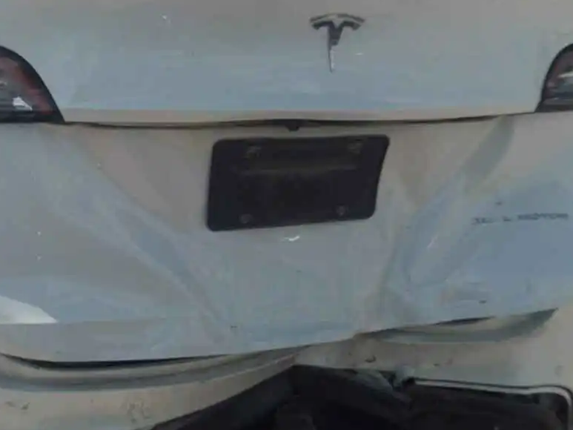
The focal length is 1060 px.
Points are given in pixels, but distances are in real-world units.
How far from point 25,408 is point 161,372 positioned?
25 cm

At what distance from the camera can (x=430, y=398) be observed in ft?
7.14

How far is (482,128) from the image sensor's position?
83.6 inches

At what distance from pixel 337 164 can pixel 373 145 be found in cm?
8

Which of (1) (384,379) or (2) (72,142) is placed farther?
(1) (384,379)

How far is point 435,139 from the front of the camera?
207 centimetres

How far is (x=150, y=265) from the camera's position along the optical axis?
72.8 inches

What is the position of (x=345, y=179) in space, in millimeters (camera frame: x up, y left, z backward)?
(65, -107, -1995)

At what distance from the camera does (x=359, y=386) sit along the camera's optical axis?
2.10 meters

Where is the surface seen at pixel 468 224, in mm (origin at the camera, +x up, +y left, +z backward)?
(-18, -348, -2130)

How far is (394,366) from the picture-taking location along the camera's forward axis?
2.11 m

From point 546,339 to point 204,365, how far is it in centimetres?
75

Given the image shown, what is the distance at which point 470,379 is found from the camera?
2189 mm

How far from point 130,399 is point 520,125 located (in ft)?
3.09

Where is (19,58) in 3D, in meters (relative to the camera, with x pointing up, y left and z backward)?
(0.26, 0.44, -1.73)

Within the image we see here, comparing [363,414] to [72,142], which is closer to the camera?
[72,142]

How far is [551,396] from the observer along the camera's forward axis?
234cm

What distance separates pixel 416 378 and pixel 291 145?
0.56 meters

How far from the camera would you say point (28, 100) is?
1734 mm

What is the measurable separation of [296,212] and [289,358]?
276mm
